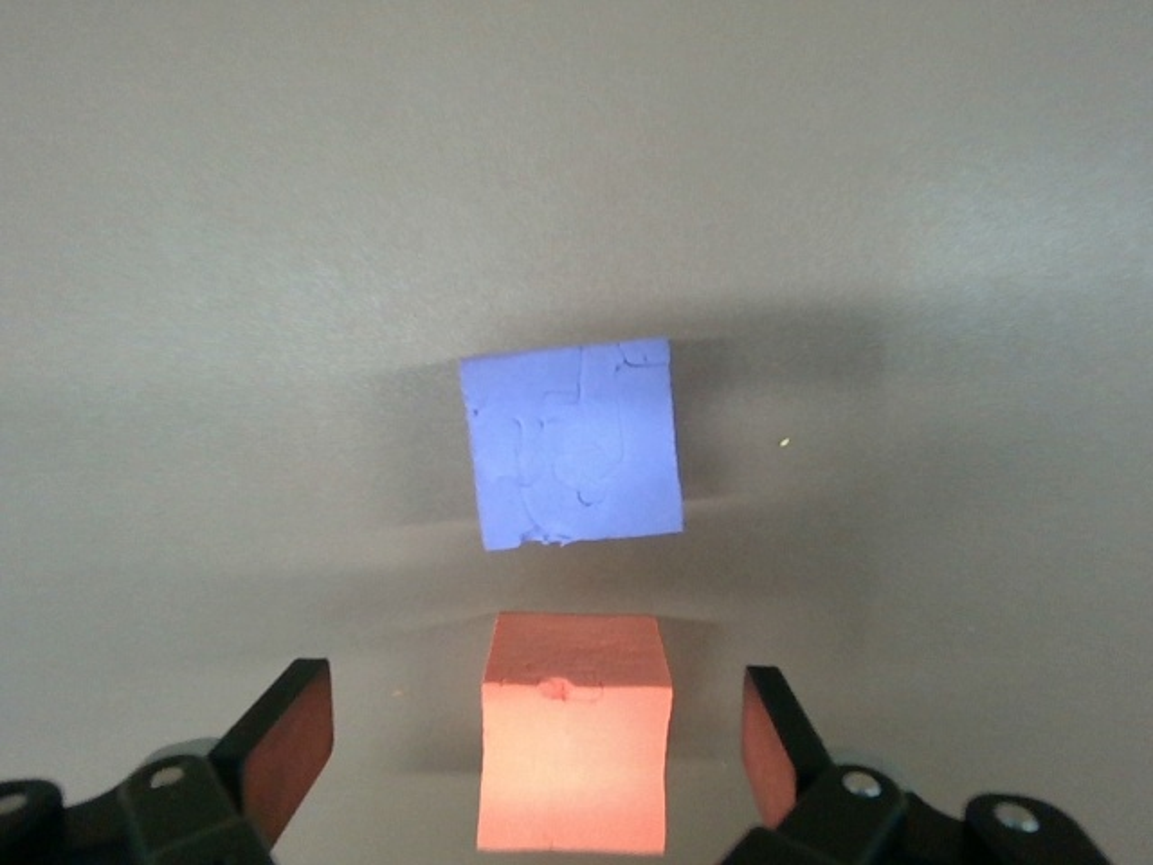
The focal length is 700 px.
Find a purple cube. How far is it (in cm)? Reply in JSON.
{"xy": [571, 444], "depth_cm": 20.7}
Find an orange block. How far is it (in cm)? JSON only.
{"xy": [573, 730], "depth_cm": 22.4}
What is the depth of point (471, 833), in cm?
29.1
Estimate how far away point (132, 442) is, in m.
0.27
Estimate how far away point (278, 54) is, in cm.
24.5
